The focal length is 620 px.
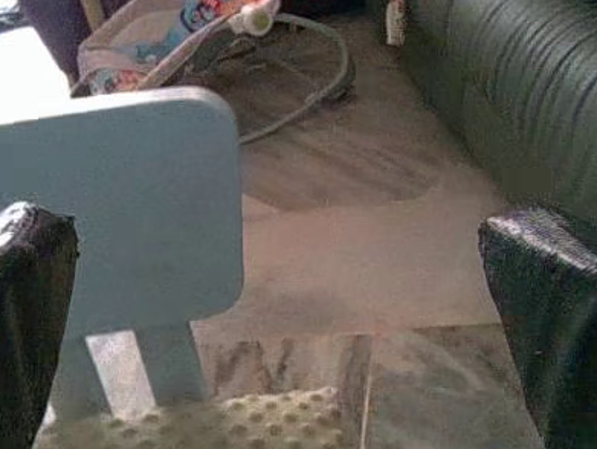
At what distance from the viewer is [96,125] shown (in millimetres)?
411

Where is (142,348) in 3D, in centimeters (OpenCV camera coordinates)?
(-12.8, 10.2, 51.1)

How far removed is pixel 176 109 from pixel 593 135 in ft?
1.88

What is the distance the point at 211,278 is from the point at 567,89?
1.879 feet

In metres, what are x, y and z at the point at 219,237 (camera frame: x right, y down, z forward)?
(-0.059, 0.009, 0.464)

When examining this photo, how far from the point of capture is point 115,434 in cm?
47.9

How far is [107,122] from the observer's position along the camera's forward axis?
0.41m

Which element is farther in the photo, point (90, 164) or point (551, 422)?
point (90, 164)

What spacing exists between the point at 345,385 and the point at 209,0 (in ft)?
3.37

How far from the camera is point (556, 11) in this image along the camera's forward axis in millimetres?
872

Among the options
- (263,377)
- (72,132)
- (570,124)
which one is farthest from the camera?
(263,377)

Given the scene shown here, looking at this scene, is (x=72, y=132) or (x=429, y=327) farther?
(x=429, y=327)

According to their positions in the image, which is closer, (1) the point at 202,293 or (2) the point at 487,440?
(1) the point at 202,293

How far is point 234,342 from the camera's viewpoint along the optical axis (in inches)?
41.45

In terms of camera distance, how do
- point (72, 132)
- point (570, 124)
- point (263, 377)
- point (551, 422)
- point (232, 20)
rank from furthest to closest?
1. point (232, 20)
2. point (263, 377)
3. point (570, 124)
4. point (72, 132)
5. point (551, 422)

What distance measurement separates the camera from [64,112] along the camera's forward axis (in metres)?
0.41

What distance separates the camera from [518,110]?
3.058 feet

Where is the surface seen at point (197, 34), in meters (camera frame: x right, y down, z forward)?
(-0.216, -0.408, 1.307)

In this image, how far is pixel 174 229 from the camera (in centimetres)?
45.6

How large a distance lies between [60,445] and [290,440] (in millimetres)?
176

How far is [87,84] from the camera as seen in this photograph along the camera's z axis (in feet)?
4.59

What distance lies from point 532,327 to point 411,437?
0.88 meters

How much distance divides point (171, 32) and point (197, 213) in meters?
1.21
